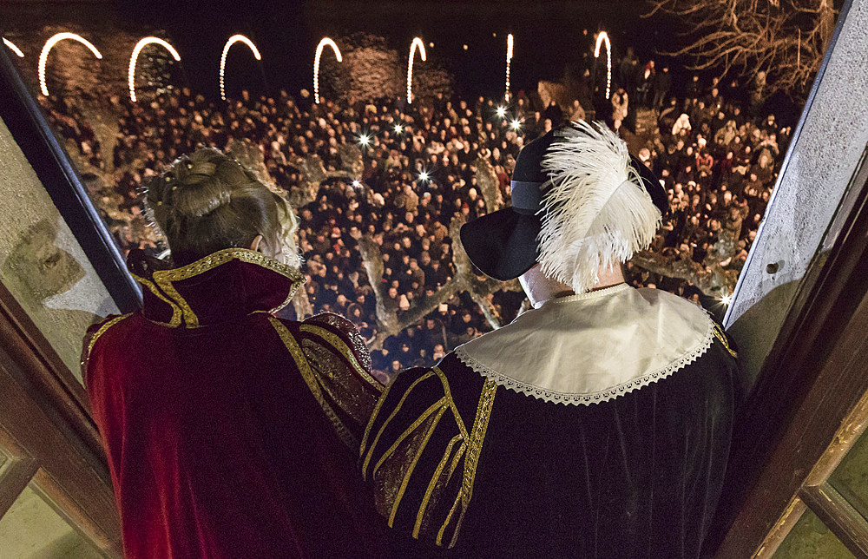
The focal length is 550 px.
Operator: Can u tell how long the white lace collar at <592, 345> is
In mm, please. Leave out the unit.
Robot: 433
